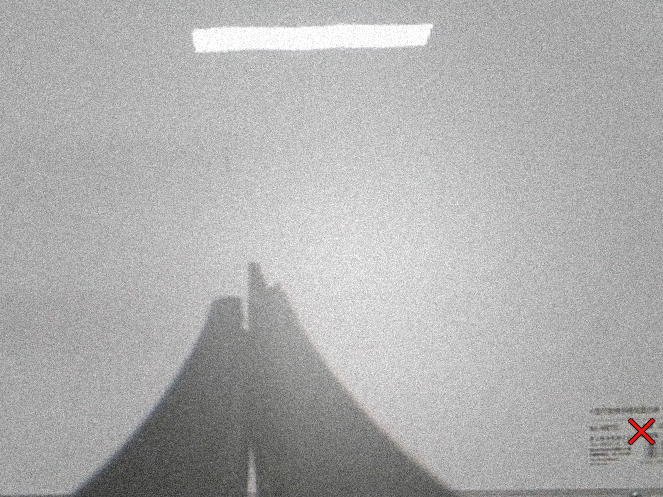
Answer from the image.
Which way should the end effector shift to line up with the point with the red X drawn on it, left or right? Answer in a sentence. Relative to my fingers, the point with the red X drawn on it is on my right.
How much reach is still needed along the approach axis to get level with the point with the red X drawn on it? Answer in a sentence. Depth-wise, along the approach, the point with the red X drawn on it lies in front of the fingers by 0.16 meters.
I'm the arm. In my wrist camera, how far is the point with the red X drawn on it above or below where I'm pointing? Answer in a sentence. The up/down offset of the point with the red X drawn on it from the tool axis, in the gripper frame, is 0.16 meters down.
